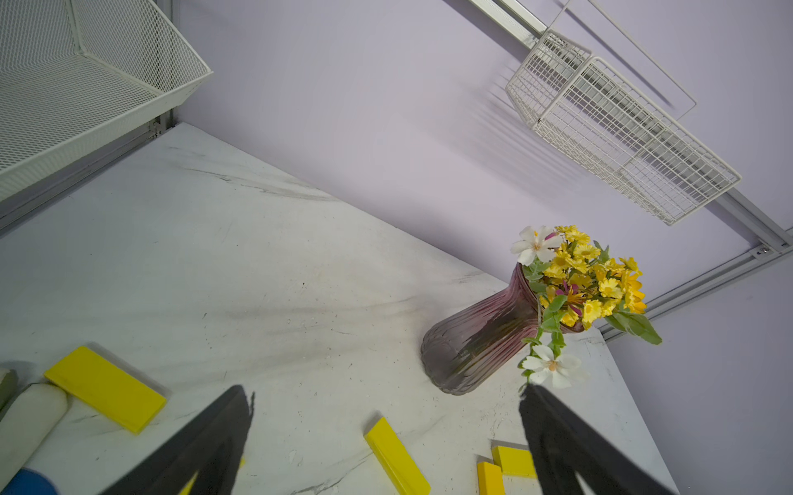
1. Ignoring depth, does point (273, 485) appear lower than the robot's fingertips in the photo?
yes
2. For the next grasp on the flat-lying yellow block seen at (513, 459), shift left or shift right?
right
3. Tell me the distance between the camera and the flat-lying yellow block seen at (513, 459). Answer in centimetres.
approx. 41.3 centimeters
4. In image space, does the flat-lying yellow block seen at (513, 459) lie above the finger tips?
no
